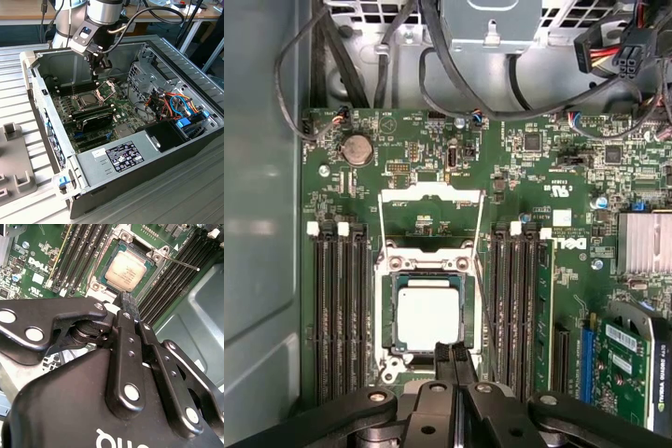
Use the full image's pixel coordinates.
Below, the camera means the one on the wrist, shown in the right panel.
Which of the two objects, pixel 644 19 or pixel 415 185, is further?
pixel 415 185

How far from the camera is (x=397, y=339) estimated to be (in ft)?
0.850

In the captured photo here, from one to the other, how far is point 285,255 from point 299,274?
0.027 metres

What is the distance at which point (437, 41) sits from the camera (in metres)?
0.193

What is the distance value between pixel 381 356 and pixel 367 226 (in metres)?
0.094

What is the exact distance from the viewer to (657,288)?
0.906 feet

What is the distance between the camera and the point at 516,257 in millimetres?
268

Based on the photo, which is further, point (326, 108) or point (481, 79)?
point (481, 79)

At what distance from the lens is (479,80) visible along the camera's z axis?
28.0cm

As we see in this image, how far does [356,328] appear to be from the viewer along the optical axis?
0.260 meters

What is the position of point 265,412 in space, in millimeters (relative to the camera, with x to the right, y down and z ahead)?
(-109, 113, 212)

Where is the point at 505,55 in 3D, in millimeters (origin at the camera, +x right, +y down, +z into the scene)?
(43, -126, 280)

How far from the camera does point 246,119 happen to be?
182 millimetres

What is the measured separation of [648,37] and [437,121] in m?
0.133

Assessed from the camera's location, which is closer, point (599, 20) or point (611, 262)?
point (599, 20)

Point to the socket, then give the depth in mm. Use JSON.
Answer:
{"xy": [427, 268], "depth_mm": 261}

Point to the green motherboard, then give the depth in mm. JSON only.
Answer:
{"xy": [410, 159], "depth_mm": 264}

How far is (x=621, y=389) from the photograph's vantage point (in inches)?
8.87

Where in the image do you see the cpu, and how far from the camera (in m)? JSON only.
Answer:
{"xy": [429, 315], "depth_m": 0.257}

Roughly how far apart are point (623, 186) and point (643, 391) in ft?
0.455
